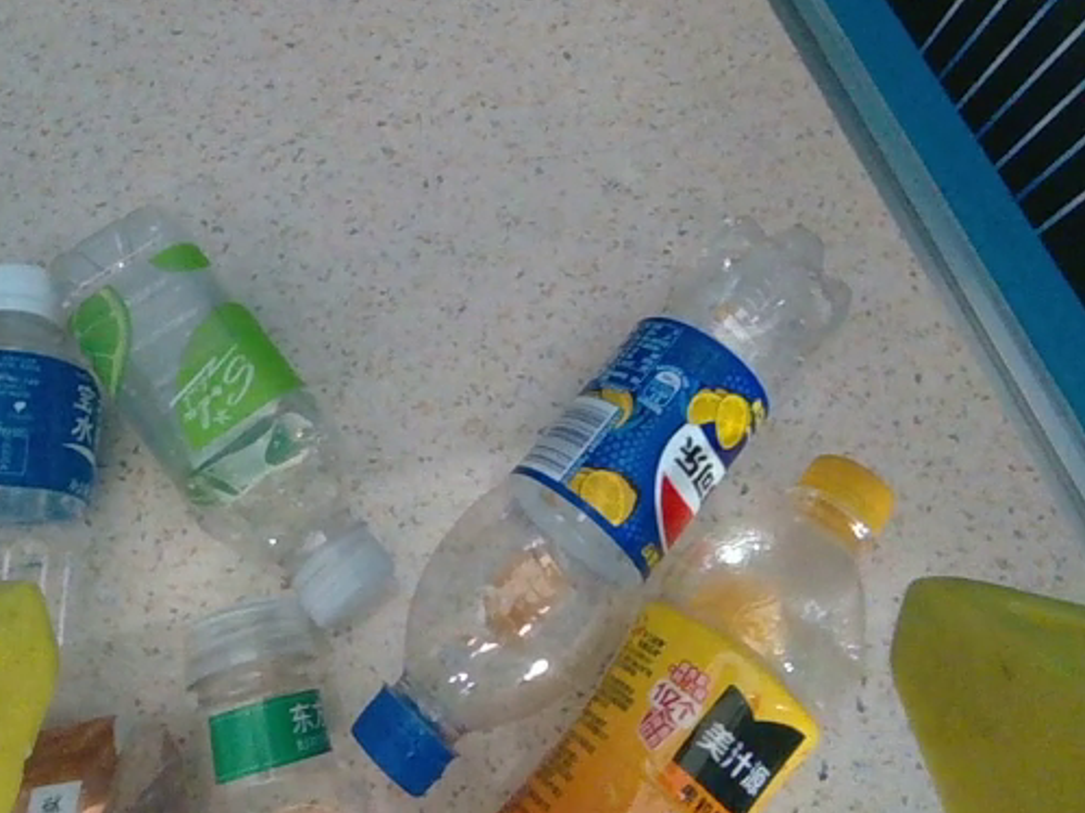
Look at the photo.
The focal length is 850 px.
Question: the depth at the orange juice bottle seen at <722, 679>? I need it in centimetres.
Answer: 24.3cm

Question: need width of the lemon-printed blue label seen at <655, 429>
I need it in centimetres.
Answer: 5.2cm

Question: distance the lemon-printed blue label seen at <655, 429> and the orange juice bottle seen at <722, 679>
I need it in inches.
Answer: 3.0in

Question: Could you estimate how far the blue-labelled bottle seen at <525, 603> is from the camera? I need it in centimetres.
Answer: 26.5cm

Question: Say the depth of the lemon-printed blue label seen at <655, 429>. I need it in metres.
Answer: 0.277m

